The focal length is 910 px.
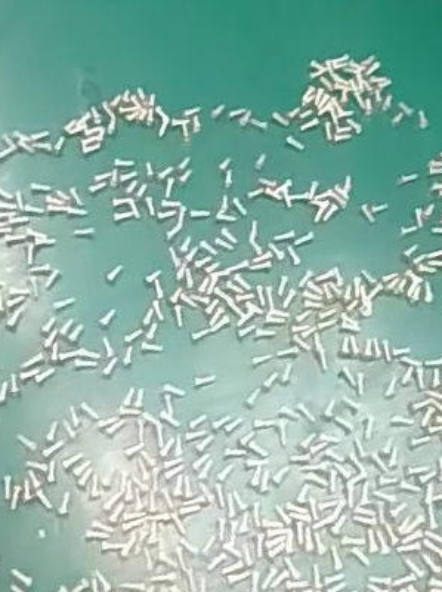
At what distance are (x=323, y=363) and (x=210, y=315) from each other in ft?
0.083

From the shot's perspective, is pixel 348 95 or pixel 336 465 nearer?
pixel 336 465

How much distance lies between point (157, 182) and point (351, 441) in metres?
0.070

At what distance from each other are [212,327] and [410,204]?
2.10 inches

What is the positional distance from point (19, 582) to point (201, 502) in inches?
1.42

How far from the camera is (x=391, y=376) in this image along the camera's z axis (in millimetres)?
188

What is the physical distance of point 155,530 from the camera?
0.571ft

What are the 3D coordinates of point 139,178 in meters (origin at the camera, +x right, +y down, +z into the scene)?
(-0.018, -0.026, 0.202)

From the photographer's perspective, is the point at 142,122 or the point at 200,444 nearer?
the point at 200,444

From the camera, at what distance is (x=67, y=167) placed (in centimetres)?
20.3

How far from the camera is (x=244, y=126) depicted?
21.0cm

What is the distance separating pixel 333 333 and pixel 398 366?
1.5 centimetres

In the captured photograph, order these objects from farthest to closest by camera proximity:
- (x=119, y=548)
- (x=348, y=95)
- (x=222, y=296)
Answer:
(x=348, y=95)
(x=222, y=296)
(x=119, y=548)

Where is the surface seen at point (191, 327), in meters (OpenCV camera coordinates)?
(-0.006, 0.007, 0.191)

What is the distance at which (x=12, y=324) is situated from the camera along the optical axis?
0.189m

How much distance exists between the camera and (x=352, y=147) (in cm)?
21.0

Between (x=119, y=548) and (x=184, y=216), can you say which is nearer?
(x=119, y=548)

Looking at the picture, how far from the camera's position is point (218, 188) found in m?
0.202

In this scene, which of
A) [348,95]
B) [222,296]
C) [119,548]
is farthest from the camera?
[348,95]

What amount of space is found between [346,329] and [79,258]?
0.193 feet

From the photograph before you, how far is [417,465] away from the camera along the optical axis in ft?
0.595

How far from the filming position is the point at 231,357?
0.188 meters

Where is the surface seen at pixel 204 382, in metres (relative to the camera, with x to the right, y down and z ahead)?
(-0.003, 0.017, 0.186)
